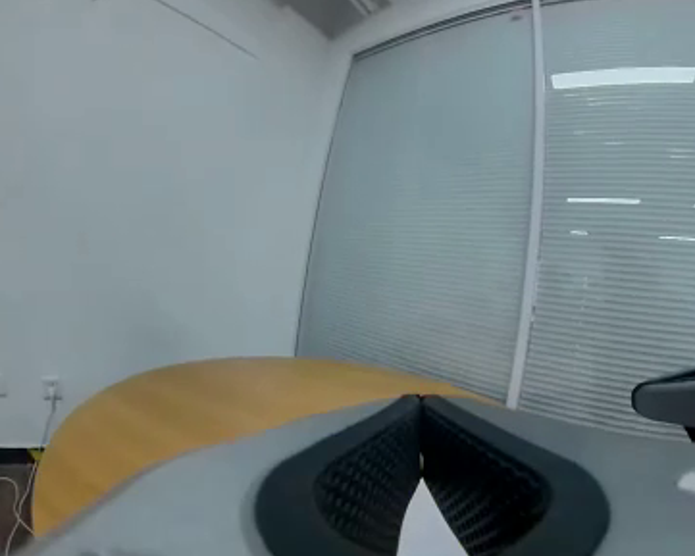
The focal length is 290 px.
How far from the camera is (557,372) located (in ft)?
2.28

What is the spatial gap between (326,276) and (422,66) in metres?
1.15

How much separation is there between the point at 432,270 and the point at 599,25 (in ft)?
3.95

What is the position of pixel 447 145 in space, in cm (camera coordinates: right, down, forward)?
(38.5, -53.8, 104.5)

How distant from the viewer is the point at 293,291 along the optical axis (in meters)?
1.60

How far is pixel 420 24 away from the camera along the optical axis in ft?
3.90

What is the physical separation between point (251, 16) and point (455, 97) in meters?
1.35

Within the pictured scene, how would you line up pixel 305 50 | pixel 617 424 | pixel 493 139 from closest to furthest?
1. pixel 617 424
2. pixel 493 139
3. pixel 305 50

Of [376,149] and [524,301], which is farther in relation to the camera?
[376,149]

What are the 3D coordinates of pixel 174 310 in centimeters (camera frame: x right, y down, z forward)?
(-81.4, 15.6, 133.1)

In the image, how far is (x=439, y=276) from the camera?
1.02m

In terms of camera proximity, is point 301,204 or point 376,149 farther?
point 301,204

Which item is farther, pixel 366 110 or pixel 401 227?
pixel 366 110

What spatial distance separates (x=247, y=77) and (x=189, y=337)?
1.38 metres

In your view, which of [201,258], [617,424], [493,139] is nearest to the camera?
[617,424]

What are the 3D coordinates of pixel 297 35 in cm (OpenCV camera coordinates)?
(-40.5, -155.3, 157.8)

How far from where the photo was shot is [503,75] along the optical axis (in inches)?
35.04

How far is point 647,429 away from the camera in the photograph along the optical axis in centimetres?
48.1

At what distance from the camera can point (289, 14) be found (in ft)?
4.97

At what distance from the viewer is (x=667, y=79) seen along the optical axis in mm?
455

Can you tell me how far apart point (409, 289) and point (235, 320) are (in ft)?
3.05

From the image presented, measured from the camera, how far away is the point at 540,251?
2.513ft

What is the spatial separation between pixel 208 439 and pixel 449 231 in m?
0.93
